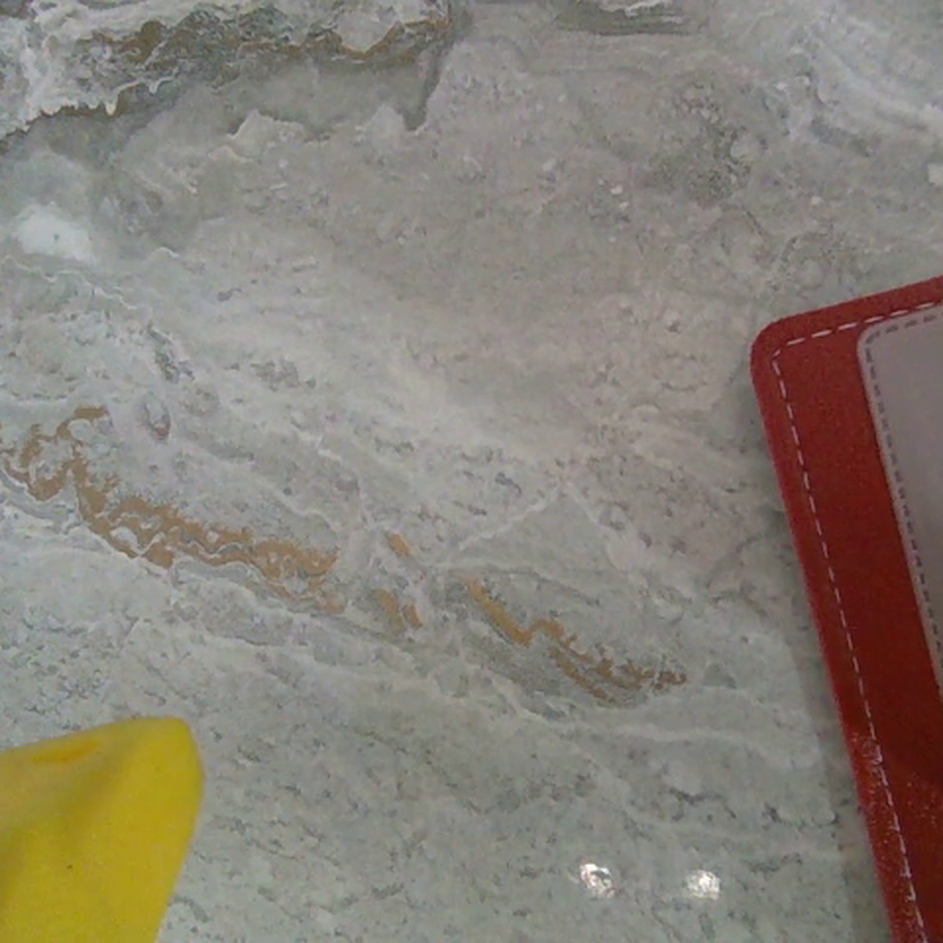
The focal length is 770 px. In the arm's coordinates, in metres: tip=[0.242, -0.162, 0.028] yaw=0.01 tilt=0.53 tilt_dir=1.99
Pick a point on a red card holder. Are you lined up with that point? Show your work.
Red card holder: at (810, 362)
Going straight down, the gripper lands at: (605, 727)
Error right in the picture ≈ 0.028 m
Error up in the picture ≈ 0.049 m
Picture right, in the arm's axes = (cos(yaw), sin(yaw)) = (cos(0.01), sin(0.01)) = (1.000, 0.010)
Picture up, in the arm's axes = (-sin(yaw), cos(yaw)) = (-0.010, 1.000)
Move = error right × picture right + error up × picture up = 0.028 × (1.000, 0.010) + 0.049 × (-0.010, 1.000) = (0.028, 0.049) m
Goal = tip + move = (0.242, -0.162) + (0.028, 0.049) = (0.270, -0.113) m
Distance to move = √(0.028² + 0.049²) = 0.056 m
Lined up (within 0.02 m)? 0.056 ≥ 0.02, so no
